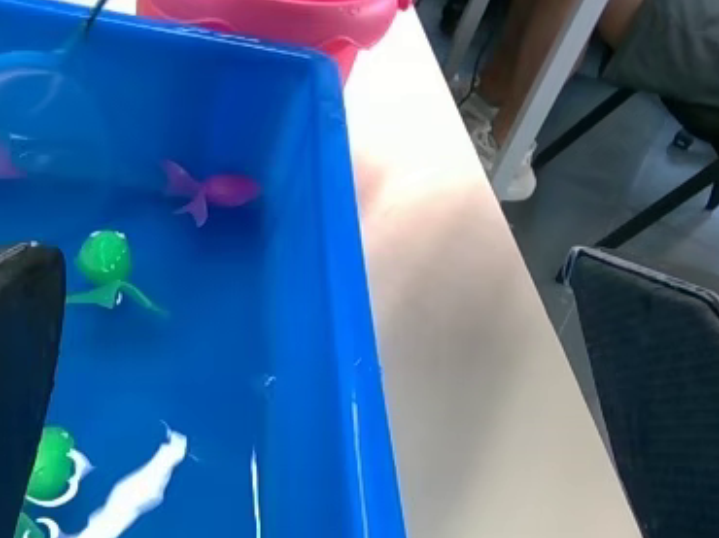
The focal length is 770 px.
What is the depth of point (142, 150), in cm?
28.3
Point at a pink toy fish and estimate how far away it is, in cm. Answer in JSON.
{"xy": [222, 189], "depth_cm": 29.3}
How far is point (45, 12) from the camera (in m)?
0.254
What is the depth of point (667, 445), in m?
0.077
